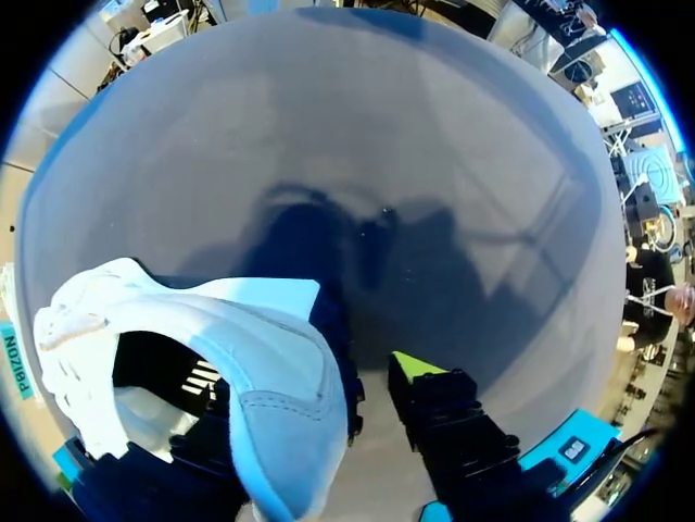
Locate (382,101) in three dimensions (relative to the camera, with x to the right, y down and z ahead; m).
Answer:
(0.029, -0.129, 0.145)

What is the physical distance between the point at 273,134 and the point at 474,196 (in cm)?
15.7

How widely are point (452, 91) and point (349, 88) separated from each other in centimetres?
10.0

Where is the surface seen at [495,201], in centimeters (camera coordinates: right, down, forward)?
(12.5, -5.4, 15.6)

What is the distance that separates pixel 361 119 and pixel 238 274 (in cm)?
13.9

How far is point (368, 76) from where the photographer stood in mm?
143

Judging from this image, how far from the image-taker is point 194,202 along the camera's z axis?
13.3 centimetres

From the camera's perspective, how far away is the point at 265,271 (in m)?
0.140

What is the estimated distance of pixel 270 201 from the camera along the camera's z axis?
139 millimetres

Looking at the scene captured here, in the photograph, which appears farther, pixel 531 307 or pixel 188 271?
pixel 531 307

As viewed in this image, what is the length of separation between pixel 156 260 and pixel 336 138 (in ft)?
0.526

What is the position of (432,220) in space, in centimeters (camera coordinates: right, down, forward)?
(6.1, -3.2, 15.0)

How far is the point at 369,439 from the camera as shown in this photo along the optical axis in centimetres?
15.1

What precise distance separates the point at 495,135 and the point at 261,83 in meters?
0.213

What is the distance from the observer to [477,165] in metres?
0.154

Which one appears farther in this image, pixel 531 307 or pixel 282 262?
pixel 531 307

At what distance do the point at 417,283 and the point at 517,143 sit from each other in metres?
0.187

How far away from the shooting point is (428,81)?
148mm

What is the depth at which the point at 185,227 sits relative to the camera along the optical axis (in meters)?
0.133

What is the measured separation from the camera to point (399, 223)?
5.82 inches

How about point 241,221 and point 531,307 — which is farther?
point 531,307
